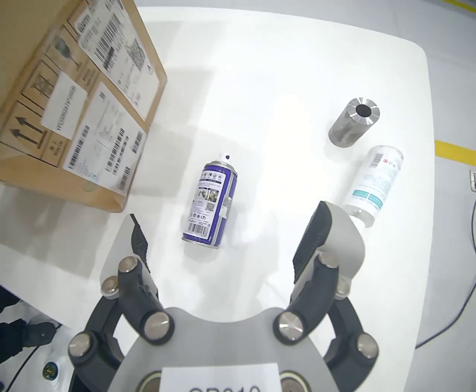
I'm curious how wide the metal cylinder is. A rough figure will do. Tell me briefly.
Best guess: 4cm.

Work out how far the metal cylinder at (x=353, y=122) is from the purple spray can at (x=210, y=204). A rough figure will do. Tell me briefly.
~19cm

